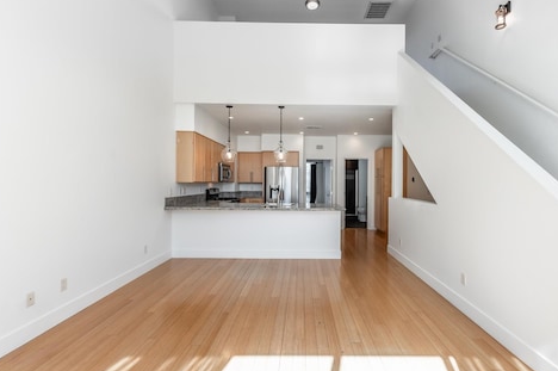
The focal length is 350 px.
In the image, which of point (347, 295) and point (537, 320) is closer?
point (537, 320)

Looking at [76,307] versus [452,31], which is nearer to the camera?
[76,307]

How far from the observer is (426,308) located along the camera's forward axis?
3361 millimetres

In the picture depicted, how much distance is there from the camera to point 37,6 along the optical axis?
2894 mm

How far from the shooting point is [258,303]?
11.9 feet

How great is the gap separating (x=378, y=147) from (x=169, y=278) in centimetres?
678

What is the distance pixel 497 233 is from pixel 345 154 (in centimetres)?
705

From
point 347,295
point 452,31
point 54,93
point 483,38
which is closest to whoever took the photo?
point 54,93

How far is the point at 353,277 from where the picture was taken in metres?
4.58

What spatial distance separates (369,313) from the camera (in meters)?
3.29

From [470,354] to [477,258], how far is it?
0.90 meters

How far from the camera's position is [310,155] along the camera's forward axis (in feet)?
32.0

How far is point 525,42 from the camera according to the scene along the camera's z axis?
3.74 m

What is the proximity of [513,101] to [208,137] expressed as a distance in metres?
4.85

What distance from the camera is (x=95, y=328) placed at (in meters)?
3.08

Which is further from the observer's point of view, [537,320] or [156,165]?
[156,165]

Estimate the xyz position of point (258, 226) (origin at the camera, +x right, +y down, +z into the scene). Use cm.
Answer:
(-32, 67, 581)

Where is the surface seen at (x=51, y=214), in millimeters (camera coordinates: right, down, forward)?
(-1885, 237, 3089)

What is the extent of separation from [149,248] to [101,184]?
156 centimetres

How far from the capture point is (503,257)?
2.58 m

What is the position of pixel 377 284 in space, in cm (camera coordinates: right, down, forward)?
(122, 121, 422)

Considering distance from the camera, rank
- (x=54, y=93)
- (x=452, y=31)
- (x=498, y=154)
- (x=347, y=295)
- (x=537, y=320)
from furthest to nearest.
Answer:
(x=452, y=31)
(x=347, y=295)
(x=54, y=93)
(x=498, y=154)
(x=537, y=320)

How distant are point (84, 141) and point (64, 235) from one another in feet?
2.92
